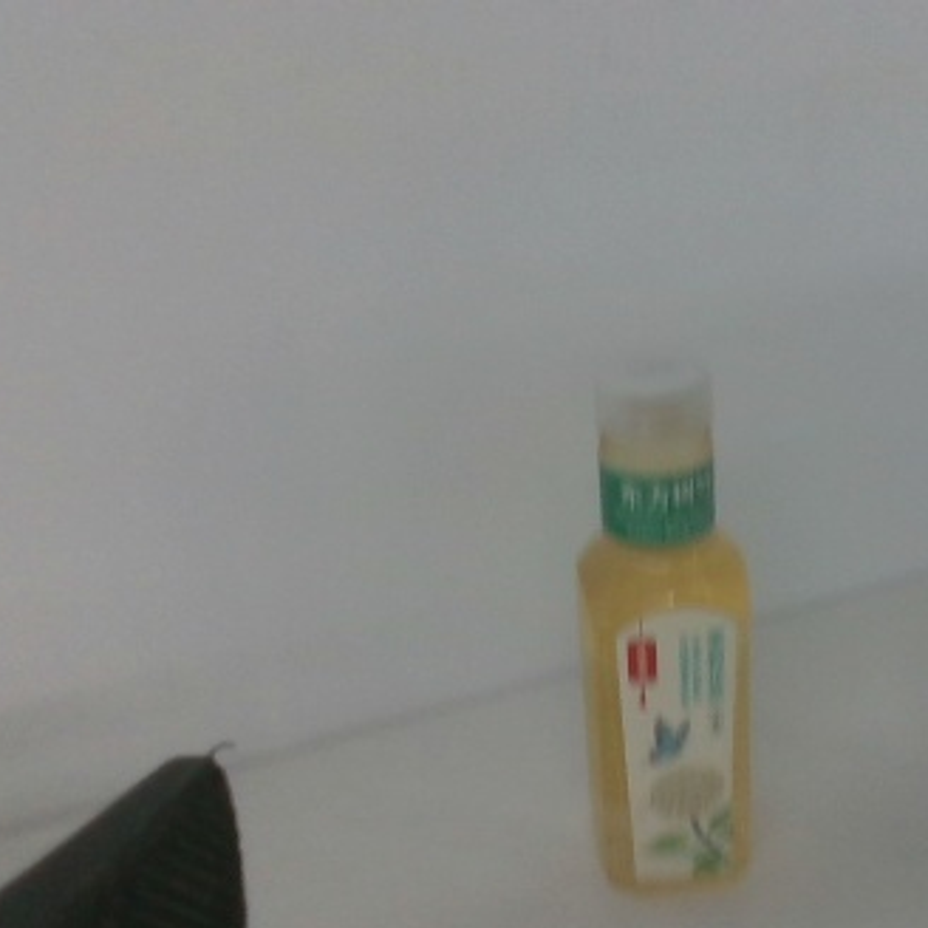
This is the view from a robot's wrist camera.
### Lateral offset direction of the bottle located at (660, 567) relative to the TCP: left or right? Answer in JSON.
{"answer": "right"}

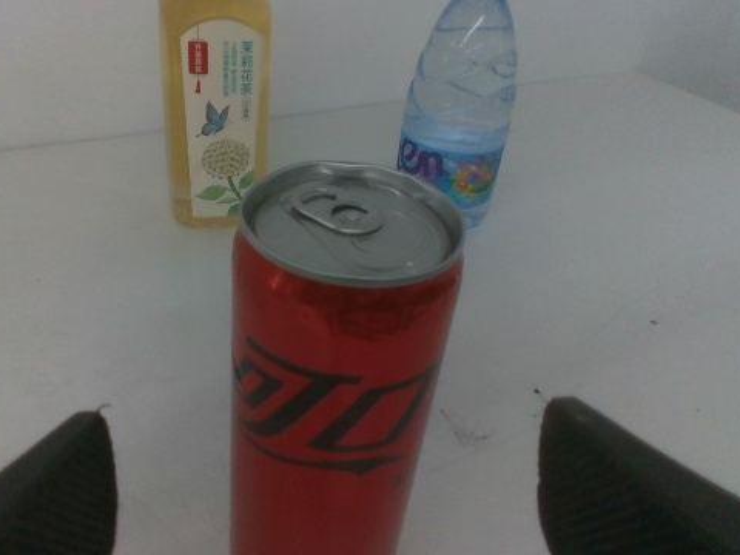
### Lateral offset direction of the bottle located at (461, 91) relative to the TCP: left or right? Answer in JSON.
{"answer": "right"}

